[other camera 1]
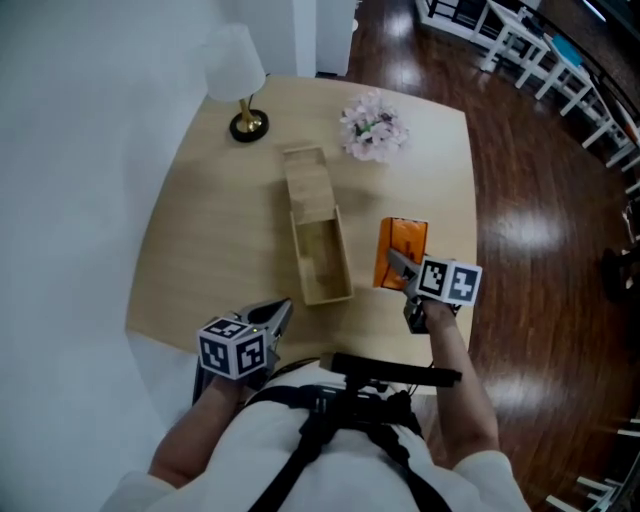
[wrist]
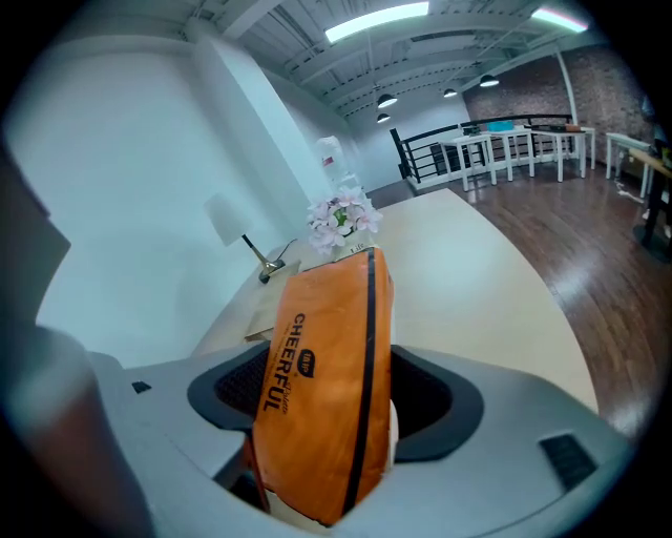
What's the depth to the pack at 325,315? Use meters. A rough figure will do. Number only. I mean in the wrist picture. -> 0.10
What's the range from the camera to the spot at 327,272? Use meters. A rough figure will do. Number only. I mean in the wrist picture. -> 0.12
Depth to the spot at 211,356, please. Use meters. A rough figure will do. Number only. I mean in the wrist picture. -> 0.07
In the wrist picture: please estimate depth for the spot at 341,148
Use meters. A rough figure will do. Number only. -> 1.40
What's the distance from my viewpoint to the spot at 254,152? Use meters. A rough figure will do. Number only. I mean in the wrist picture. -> 0.88
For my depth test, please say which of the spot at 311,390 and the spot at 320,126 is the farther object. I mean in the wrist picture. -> spot at 320,126
